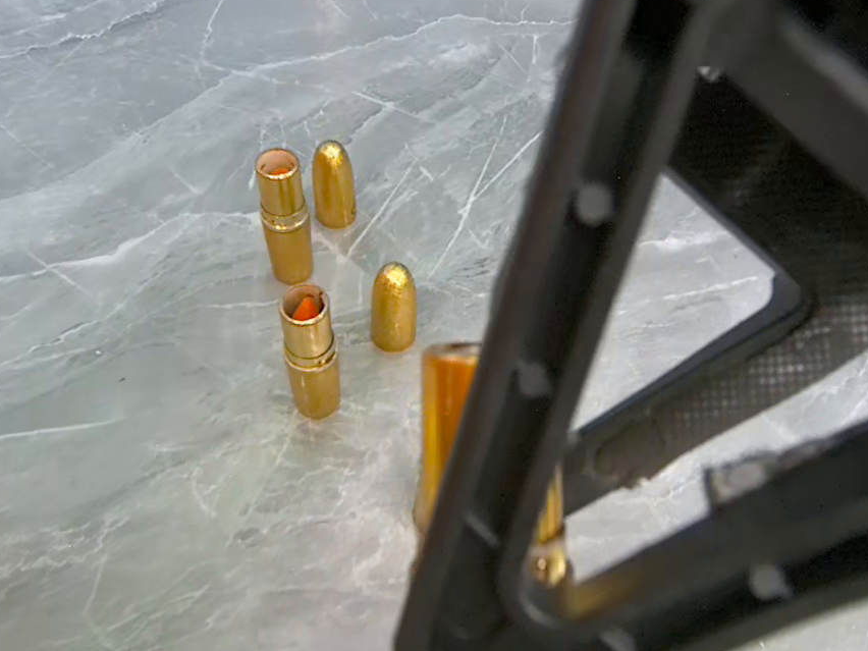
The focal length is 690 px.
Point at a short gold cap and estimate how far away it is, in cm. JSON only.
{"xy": [334, 194], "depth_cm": 31.3}
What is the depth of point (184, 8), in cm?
40.8
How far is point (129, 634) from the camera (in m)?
0.219
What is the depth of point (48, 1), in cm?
39.7
